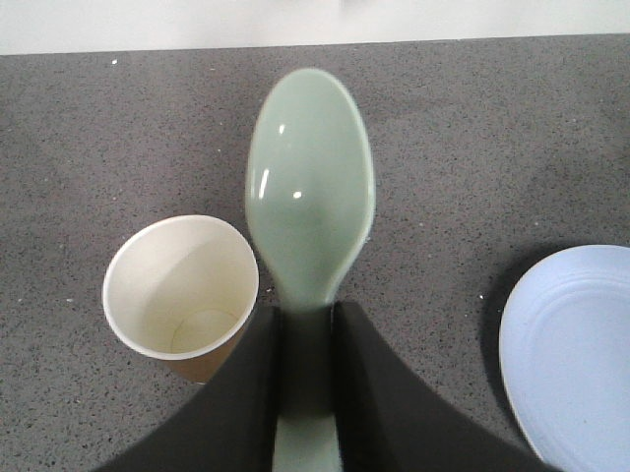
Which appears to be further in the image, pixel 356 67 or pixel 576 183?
pixel 356 67

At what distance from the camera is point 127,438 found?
350 mm

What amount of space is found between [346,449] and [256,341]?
0.093ft

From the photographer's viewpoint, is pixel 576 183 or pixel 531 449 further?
pixel 576 183

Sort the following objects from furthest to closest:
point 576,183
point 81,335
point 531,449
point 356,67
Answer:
1. point 356,67
2. point 576,183
3. point 81,335
4. point 531,449

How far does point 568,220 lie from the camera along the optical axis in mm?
458

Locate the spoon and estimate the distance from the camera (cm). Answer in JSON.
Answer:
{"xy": [310, 197], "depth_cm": 12.6}

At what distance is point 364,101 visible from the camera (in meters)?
0.53

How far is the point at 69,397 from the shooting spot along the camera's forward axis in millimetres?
363

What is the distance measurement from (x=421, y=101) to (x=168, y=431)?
1.688 feet

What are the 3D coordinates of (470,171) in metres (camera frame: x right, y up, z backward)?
(0.169, 0.043, -0.486)

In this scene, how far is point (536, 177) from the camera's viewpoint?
0.48 meters

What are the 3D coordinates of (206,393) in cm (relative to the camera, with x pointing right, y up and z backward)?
(-1.5, -2.9, -7.8)

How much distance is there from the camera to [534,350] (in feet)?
1.25

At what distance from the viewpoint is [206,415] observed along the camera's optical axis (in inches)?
2.81

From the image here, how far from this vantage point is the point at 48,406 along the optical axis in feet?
1.18

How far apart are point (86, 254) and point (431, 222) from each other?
0.31 metres

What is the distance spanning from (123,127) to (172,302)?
0.24 meters
